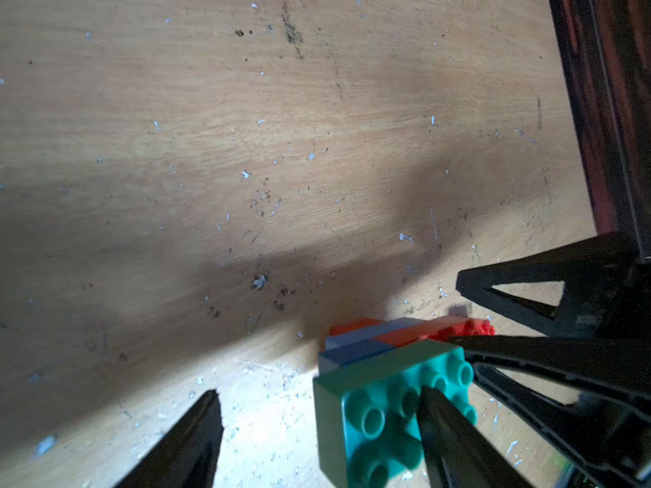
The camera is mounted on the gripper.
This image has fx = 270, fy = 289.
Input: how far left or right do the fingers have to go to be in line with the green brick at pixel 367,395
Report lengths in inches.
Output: 0.6 in right.
